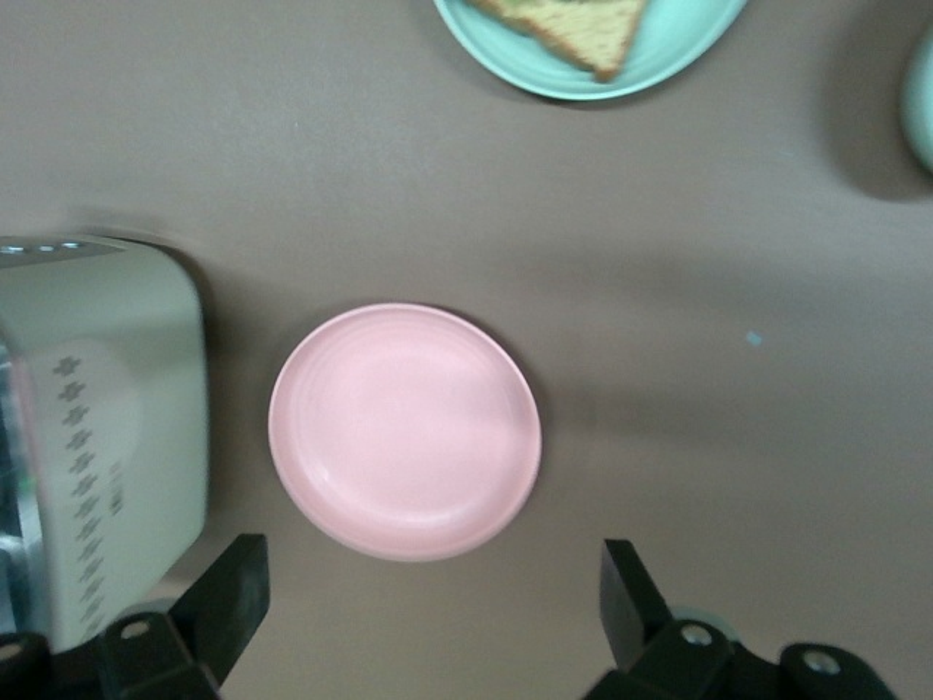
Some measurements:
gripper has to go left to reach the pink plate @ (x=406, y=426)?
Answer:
yes
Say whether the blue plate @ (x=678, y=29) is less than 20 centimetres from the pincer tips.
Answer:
no
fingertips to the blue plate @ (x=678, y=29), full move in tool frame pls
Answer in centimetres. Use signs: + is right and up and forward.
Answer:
(13.6, 24.3, 19.7)
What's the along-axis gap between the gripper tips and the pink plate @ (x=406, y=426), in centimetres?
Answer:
26.5
